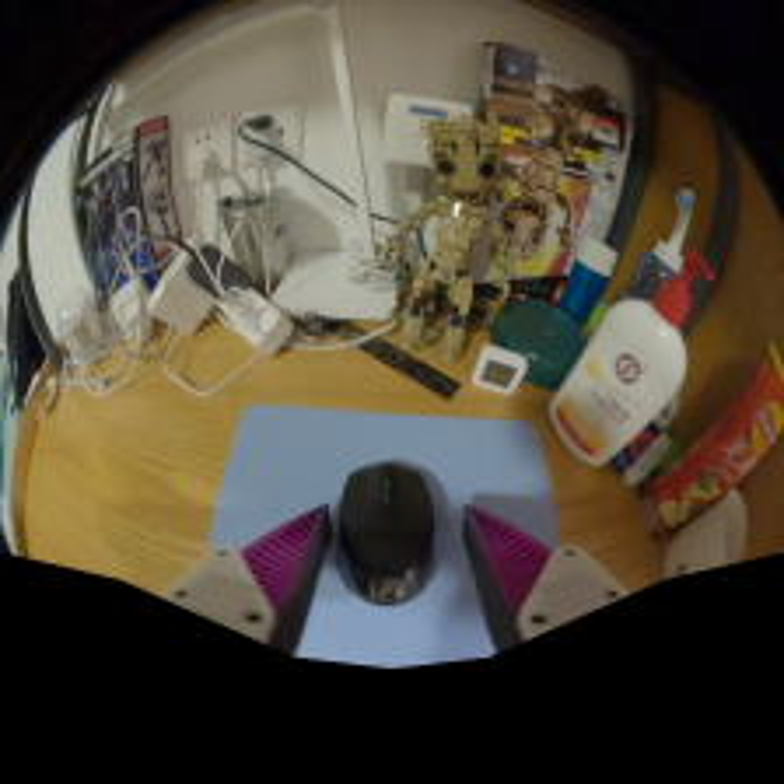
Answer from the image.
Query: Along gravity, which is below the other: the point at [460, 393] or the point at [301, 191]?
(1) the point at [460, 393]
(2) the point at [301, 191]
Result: (1)
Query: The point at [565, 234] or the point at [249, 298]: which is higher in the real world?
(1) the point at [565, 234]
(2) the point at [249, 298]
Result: (1)
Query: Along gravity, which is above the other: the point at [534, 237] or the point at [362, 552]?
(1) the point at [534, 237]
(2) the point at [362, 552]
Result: (1)
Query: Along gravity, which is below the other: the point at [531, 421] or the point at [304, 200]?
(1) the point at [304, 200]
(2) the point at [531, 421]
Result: (2)
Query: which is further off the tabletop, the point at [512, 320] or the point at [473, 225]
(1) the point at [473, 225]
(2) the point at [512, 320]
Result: (1)
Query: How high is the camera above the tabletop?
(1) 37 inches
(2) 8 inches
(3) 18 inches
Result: (2)
